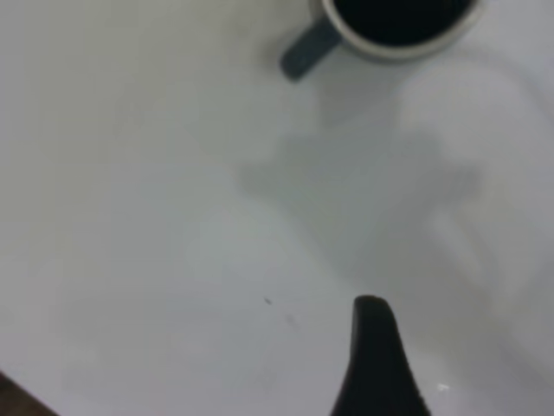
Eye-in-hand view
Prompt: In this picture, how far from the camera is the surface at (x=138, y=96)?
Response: 37.4 cm

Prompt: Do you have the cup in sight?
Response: yes

